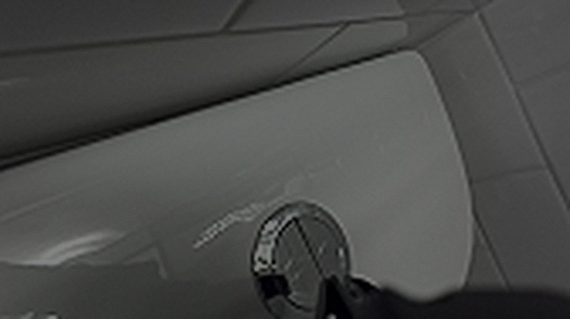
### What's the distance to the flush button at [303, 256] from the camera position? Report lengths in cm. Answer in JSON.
{"value_cm": 14.9}

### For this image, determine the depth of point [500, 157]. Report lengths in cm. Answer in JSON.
{"value_cm": 29.9}

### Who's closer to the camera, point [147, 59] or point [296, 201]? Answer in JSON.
{"value": "point [147, 59]"}

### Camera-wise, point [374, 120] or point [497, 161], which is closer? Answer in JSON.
{"value": "point [374, 120]"}

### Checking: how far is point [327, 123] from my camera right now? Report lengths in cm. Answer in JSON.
{"value_cm": 18.6}

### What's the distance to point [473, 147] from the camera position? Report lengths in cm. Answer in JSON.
{"value_cm": 31.4}

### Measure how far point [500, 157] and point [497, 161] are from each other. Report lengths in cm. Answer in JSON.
{"value_cm": 0.4}

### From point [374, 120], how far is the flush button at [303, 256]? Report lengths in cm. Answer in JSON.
{"value_cm": 11.6}

